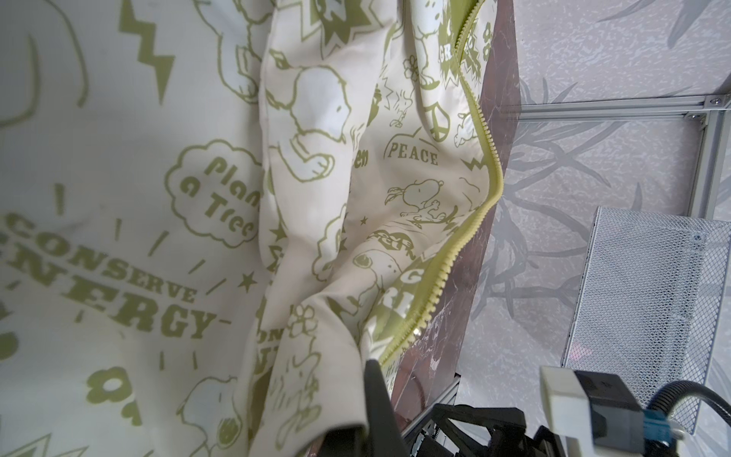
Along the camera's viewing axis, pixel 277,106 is 9.8 cm out.
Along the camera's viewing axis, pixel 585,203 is 64.7 cm out.
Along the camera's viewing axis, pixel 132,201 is 8.3 cm out.
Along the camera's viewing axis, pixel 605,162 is 63.9 cm out.
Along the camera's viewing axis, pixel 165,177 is 8.9 cm out.
